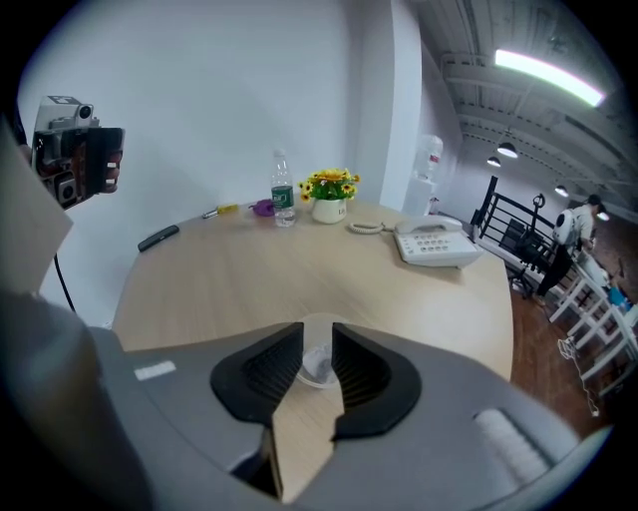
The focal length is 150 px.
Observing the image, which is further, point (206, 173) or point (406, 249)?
point (206, 173)

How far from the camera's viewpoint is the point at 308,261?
0.33 metres

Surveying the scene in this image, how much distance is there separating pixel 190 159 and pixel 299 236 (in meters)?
0.58

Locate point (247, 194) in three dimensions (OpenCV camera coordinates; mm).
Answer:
(-365, -291, 691)

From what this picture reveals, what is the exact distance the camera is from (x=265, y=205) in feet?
1.74

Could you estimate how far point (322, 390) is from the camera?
145 mm

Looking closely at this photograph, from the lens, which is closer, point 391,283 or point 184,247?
point 391,283

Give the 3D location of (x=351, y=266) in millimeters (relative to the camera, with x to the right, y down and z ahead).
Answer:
(69, 33, 322)

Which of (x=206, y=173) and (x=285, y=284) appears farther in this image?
(x=206, y=173)

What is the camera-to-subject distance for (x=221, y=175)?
568 mm

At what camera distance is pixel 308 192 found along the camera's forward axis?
41.8 cm

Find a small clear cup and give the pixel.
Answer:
(317, 371)

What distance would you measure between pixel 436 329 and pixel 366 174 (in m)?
1.09

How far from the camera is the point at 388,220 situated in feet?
1.77

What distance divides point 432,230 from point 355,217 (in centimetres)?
27.0

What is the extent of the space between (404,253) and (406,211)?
58.62 inches

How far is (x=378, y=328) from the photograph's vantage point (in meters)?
0.20

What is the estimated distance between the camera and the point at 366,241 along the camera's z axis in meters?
0.41
